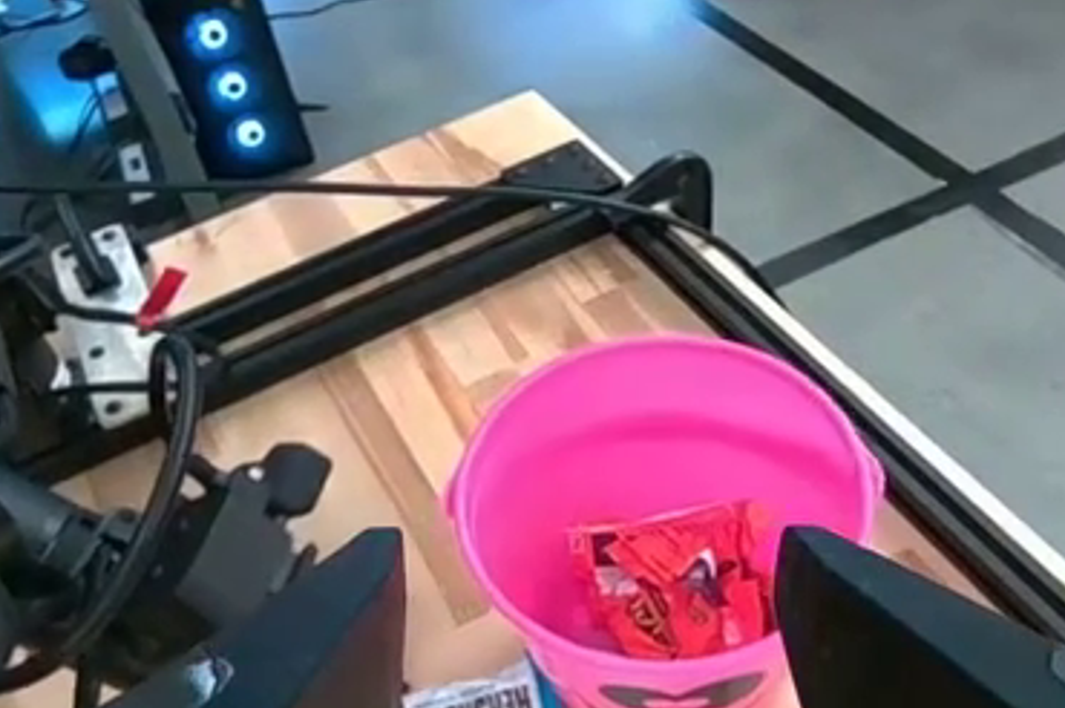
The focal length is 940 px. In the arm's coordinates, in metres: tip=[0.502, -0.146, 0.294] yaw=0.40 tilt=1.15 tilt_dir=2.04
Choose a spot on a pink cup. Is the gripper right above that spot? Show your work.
Pink cup: pixel (663, 424)
Where the gripper would land: below the image
Gap right in the image ≈ 0.016 m
Gap up in the image ≈ 0.219 m
Image right, in the arm's axes = (cos(yaw), sin(yaw)) = (cos(0.40), sin(0.40)) = (0.921, 0.389)
Image up, in the arm's axes = (-sin(yaw), cos(yaw)) = (-0.389, 0.921)
Move = gap right · image right + gap up · image up = 0.016 · (0.921, 0.389) + 0.219 · (-0.389, 0.921) = (-0.070, 0.208) m
Target = tip + move = (0.502, -0.146) + (-0.070, 0.208) = (0.432, 0.062) m
Length of the move = √((-0.070)² + 0.208²) = 0.219 m
Lined up (within 0.02 m)? 0.219 ≥ 0.02, so no
